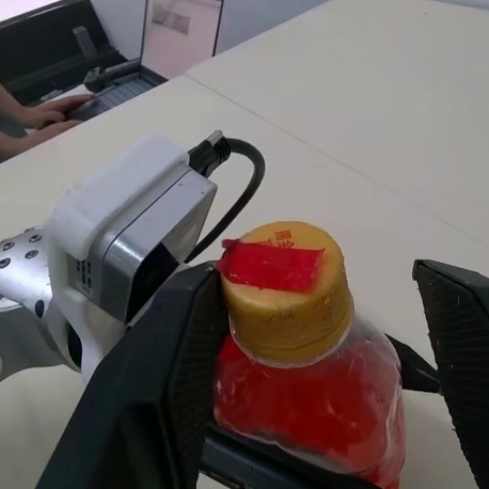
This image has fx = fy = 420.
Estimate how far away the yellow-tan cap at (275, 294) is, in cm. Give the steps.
Actual size ≈ 2.6 cm
Edge pixels: (227, 305), (346, 280)
Size in the image = sqrt((346 - 227)^2 + (305 - 280)^2) = 122 px
Distance from the camera = focal length * actual size / size in the image = 420 * 2.6 / 122 = 9.0 cm
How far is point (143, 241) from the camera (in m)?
0.12
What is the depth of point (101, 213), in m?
0.11
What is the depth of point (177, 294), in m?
0.08
